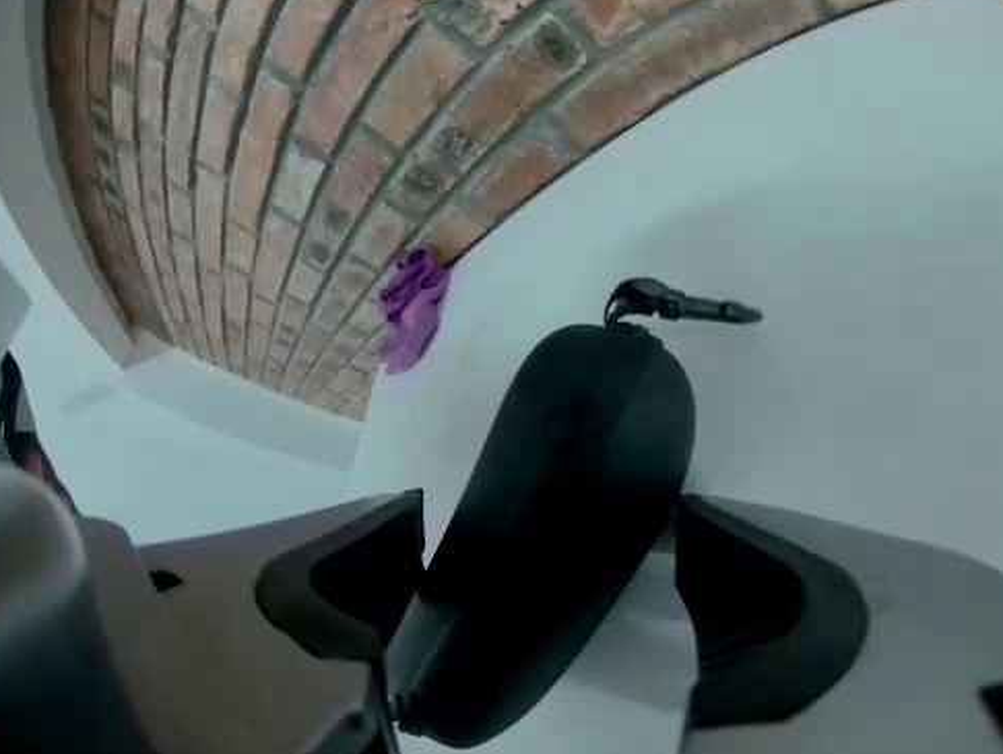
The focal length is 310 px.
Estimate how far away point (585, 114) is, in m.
0.224
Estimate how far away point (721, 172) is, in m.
0.157
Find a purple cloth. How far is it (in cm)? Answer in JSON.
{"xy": [409, 304], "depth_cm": 33.2}
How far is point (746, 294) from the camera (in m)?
0.123
